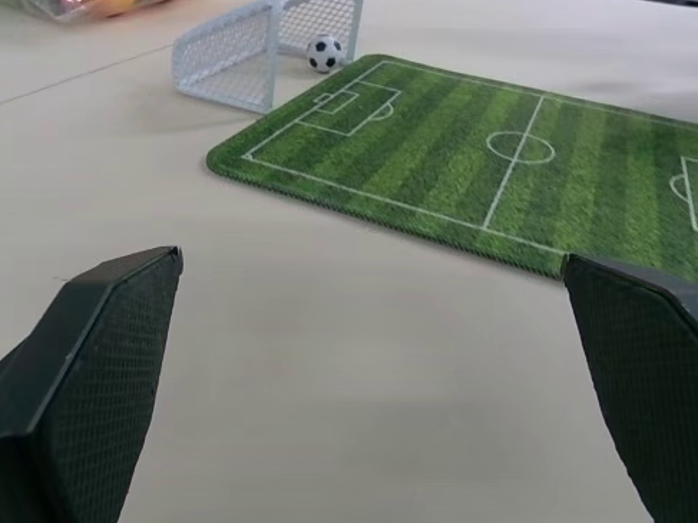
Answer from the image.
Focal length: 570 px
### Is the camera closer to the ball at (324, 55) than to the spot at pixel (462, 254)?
Nope.

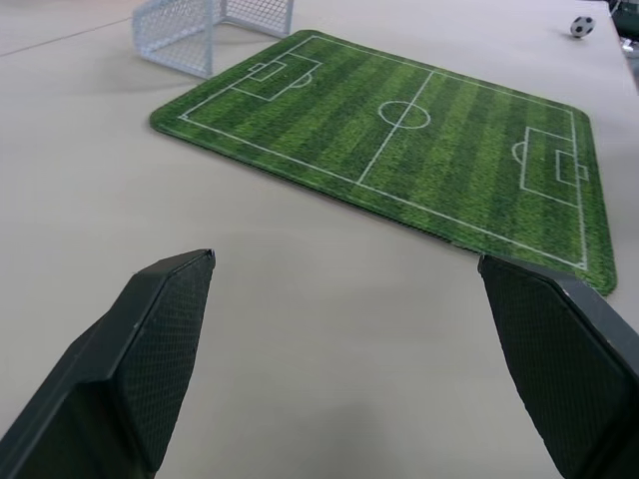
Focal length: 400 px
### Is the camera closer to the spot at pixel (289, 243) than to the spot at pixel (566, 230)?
Yep.

